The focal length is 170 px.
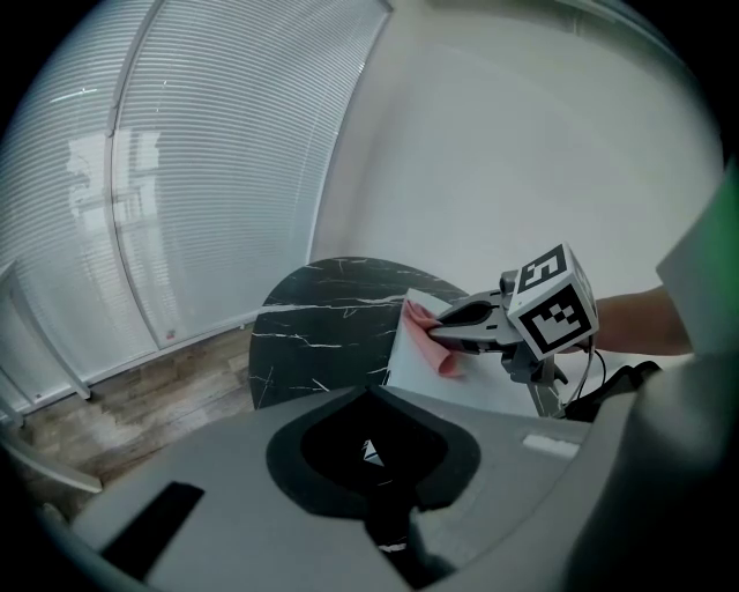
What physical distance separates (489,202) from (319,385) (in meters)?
1.05

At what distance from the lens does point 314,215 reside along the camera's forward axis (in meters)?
1.07

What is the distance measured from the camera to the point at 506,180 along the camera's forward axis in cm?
64.2

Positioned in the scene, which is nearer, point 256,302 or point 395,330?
point 395,330

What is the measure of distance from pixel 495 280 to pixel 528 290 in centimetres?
88.0

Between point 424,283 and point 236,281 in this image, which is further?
point 236,281

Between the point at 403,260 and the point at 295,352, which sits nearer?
the point at 295,352

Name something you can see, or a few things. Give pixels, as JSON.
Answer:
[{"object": "plain white wall", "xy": [521, 149]}]

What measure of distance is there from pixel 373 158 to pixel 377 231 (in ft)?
1.72

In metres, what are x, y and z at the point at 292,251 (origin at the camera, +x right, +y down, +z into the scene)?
(-0.507, -0.309, 1.096)

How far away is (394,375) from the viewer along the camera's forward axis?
7.41 inches

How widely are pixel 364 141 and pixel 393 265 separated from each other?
0.96 metres

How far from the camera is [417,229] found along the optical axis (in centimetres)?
101.2

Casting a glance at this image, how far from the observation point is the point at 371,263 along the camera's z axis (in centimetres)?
62.0

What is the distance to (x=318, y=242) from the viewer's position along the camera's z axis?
1200mm

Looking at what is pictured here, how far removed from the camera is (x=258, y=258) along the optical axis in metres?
0.92

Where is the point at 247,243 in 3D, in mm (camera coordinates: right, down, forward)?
(-664, -298, 826)

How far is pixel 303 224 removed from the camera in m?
1.05
